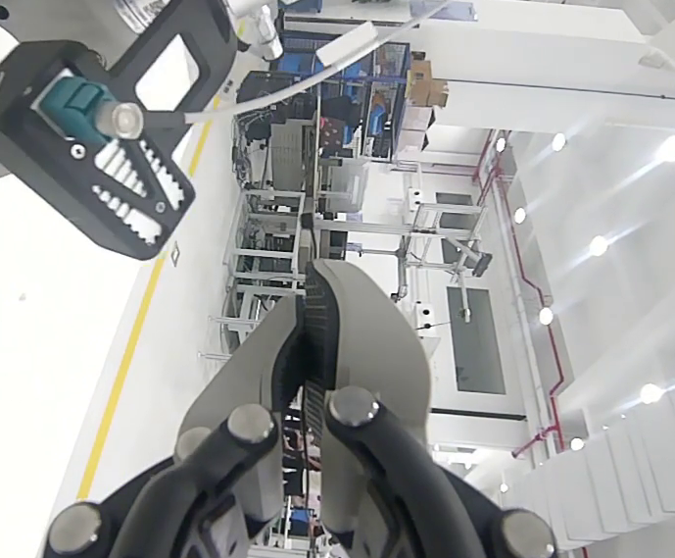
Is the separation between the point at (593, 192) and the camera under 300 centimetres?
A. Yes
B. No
B.
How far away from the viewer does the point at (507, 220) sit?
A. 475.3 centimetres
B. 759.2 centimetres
B.
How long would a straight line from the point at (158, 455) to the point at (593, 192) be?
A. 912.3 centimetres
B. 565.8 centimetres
B.
